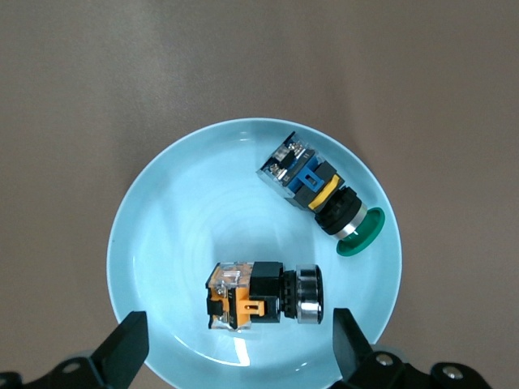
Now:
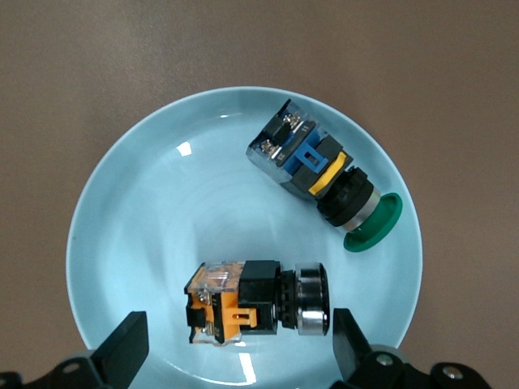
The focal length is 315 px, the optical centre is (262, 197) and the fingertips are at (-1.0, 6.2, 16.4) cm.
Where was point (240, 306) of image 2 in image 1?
[250, 299]
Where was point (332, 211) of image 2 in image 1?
[327, 223]
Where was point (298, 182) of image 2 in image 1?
[300, 199]
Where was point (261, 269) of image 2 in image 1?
[267, 269]
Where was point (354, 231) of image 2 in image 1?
[345, 239]
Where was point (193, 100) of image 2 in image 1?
[213, 128]
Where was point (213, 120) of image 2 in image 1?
[229, 143]
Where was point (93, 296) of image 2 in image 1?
[127, 288]
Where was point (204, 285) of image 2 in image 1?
[221, 281]
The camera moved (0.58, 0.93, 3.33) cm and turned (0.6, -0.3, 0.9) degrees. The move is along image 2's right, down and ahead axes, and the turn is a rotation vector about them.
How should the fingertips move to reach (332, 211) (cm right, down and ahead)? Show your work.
Same point in image 1: (327, 223)
Lens distortion: small
Corrected for the turn = (327, 223) rotated by (-0.6, 0.3, -0.9) degrees = (329, 225)
Shift in y = 225 - 211 = 14 px
Pixels from centre = 225 - 197 = 28 px
Depth = (focal length * move down - pixels from centre * move ahead) / shift = (315 * 0.93 - 28 * 3.33) / 14 = (292.95 - 93.24) / 14 = 199.71 / 14 = 14.3 cm
Right of the camera = (x - centre x) * depth / focal length = (332 - 262) * 14.3 / 315 = 3.2 cm
Down from the camera = (y - centre y) * depth / focal length = (211 - 197) * 14.3 / 315 = 0.6 cm
From the fingertips = (right, down, depth) - fingertips = (3.2, 0.6, 14.3) - (-1.0, 6.2, 16.4) = (4.2, -5.6, -2.1) cm
If I closed now, would that point be between the fingertips? no
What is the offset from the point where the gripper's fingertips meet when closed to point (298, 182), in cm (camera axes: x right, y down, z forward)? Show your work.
Same point in image 1: (300, 199)
Lens distortion: small
Corrected for the turn = (300, 199) rotated by (-0.6, 0.3, -0.9) degrees = (302, 202)
Shift in y = 202 - 182 = 20 px
Pixels from centre = 202 - 197 = 5 px
Depth = (focal length * move down - pixels from centre * move ahead) / shift = (315 * 0.93 - 5 * 3.33) / 20 = (292.95 - 16.65) / 20 = 276.3 / 20 = 13.8 cm
Right of the camera = (x - centre x) * depth / focal length = (298 - 262) * 13.8 / 315 = 1.6 cm
Down from the camera = (y - centre y) * depth / focal length = (182 - 197) * 13.8 / 315 = -0.7 cm
From the fingertips = (right, down, depth) - fingertips = (1.6, -0.7, 13.8) - (-1.0, 6.2, 16.4) = (2.6, -6.9, -2.6) cm
If I closed now, would that point be between the fingertips? no
